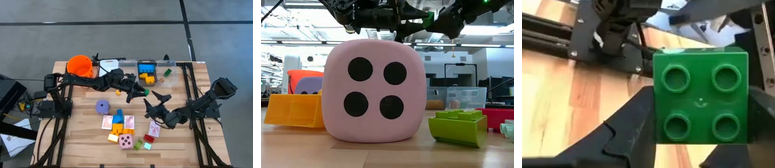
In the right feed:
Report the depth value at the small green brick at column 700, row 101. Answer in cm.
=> 9.9 cm
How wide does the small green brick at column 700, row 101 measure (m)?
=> 0.031 m
